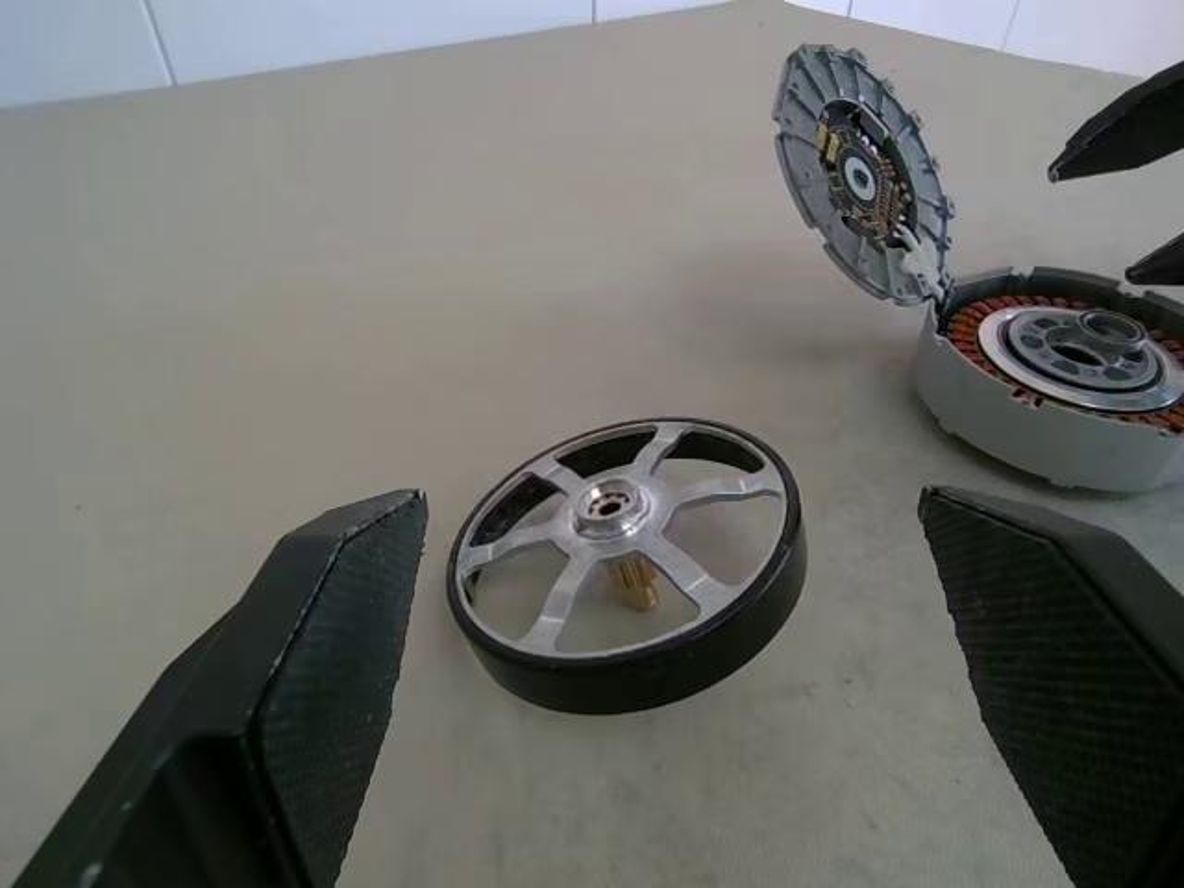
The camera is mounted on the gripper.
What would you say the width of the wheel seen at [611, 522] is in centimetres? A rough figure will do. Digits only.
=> 7
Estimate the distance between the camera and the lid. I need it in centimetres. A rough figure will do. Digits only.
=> 23
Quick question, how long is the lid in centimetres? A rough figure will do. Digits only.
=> 9
